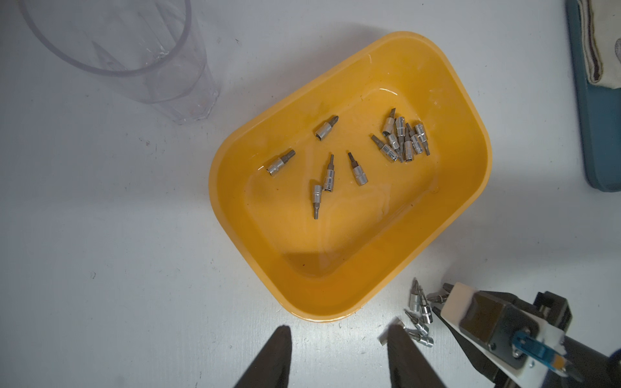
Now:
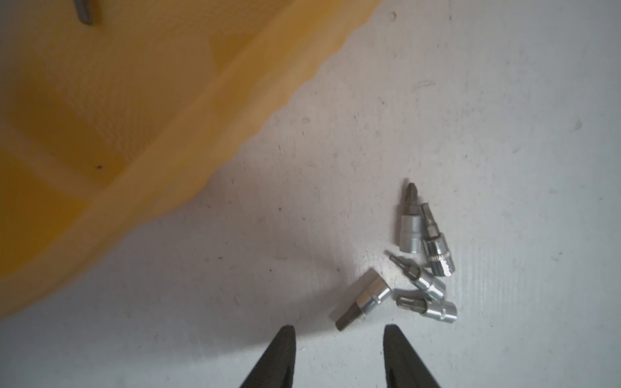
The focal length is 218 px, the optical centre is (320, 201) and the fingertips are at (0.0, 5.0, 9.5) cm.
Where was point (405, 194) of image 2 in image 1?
[413, 285]
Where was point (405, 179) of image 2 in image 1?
[414, 277]
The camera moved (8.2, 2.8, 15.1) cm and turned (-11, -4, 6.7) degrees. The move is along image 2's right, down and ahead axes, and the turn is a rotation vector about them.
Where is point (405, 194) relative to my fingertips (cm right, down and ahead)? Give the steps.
In image 1: (413, 285)
Lens distortion: small, but non-square pixels can throw off triangulation
Estimated depth ~ 11.5 cm
Right of the camera = (x - centre x) * depth / focal length = (405 - 320) * 11.5 / 218 = 4.5 cm
Down from the camera = (y - centre y) * depth / focal length = (194 - 201) * 11.5 / 218 = -0.4 cm
From the fingertips = (right, down, depth) - fingertips = (4.5, -0.4, 11.5) - (0.0, 5.0, 9.5) = (4.5, -5.4, 2.0) cm
Between the fingers? no
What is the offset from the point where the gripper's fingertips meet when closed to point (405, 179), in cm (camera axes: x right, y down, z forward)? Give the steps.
In image 1: (414, 277)
Lens distortion: small, but non-square pixels can throw off triangulation
Estimated depth ~ 11.4 cm
Right of the camera ~ 4.4 cm
Down from the camera ~ -1.0 cm
From the fingertips = (right, down, depth) - fingertips = (4.4, -1.0, 11.4) - (0.0, 5.0, 9.5) = (4.4, -6.0, 1.9) cm
Between the fingers? no
